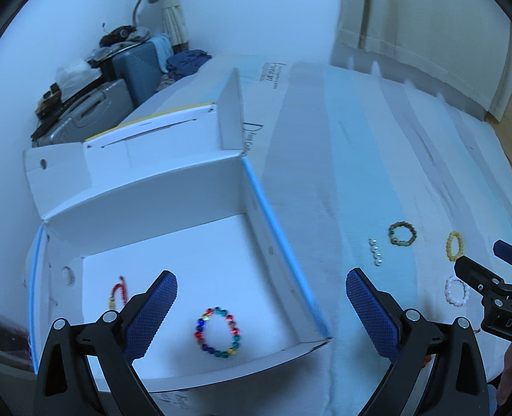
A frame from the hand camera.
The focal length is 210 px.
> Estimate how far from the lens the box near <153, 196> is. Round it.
About 26cm.
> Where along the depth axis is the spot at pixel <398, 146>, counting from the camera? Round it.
About 50cm.
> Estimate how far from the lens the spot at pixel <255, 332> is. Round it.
About 23cm.
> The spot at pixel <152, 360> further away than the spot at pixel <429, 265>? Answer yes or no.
No.
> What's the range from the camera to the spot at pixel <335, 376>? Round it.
About 19cm.
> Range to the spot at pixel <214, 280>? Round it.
About 28cm.
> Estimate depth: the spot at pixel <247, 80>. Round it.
About 78cm.
